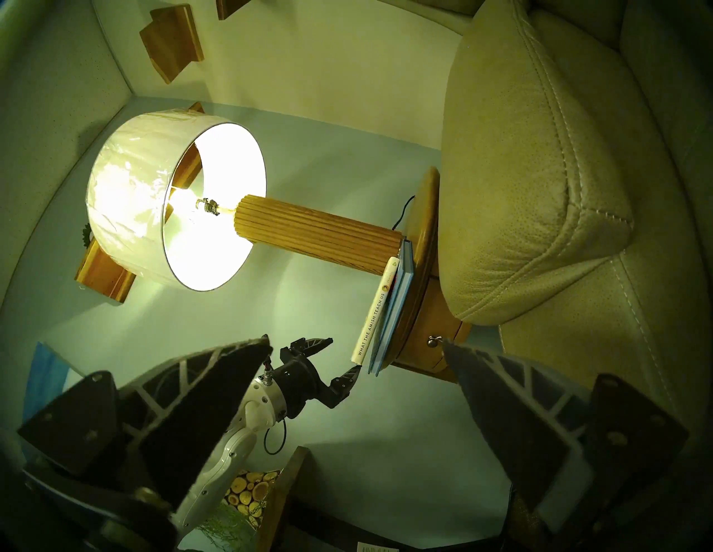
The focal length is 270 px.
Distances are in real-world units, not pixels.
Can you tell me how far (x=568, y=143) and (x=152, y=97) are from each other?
2158 millimetres

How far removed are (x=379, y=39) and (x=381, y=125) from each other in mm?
409

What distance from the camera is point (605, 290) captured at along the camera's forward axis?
0.12m

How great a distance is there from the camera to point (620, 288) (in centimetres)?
11.6

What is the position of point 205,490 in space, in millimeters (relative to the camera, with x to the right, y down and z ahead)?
(-202, 303, 311)

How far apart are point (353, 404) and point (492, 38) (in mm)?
923

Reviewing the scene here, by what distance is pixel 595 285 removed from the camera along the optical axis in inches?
5.17

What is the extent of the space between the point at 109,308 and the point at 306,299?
804mm

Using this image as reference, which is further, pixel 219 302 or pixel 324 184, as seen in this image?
pixel 324 184

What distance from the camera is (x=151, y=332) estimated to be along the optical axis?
915mm

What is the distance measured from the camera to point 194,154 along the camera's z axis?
3.955 ft

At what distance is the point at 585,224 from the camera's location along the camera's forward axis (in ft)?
0.36

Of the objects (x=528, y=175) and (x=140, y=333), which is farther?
(x=140, y=333)

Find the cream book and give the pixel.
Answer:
(376, 307)

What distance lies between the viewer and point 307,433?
0.81 m

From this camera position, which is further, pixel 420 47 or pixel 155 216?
pixel 420 47

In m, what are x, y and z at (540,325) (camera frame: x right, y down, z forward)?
(0.128, 0.038, 0.172)

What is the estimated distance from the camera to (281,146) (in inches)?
50.52
